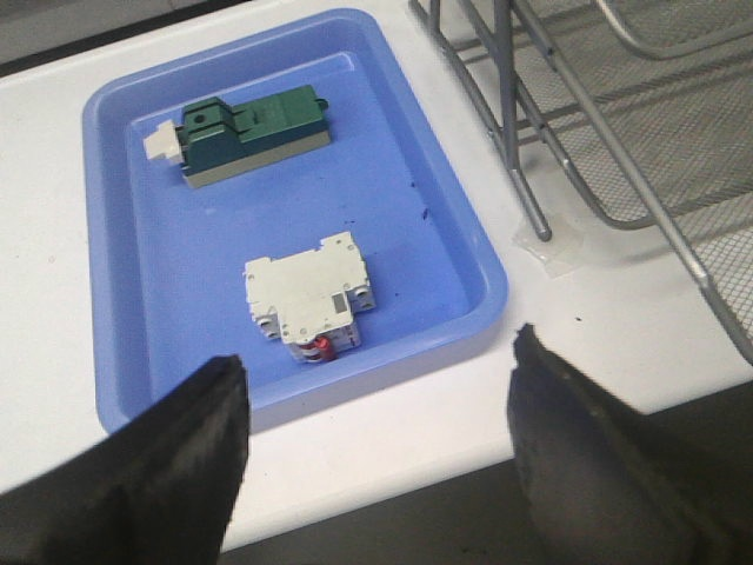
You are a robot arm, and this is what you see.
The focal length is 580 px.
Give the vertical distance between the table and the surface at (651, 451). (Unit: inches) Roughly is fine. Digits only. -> 10
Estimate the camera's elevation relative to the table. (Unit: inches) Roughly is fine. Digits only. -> 14
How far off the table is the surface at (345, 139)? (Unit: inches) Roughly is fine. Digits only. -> 0
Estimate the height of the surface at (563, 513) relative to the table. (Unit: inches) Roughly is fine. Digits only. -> 10
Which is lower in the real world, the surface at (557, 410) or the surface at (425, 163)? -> surface at (425, 163)
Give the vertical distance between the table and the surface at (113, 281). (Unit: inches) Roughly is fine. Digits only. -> 1
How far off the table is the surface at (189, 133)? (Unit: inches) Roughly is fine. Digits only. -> 2
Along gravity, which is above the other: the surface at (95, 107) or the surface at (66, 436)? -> surface at (95, 107)
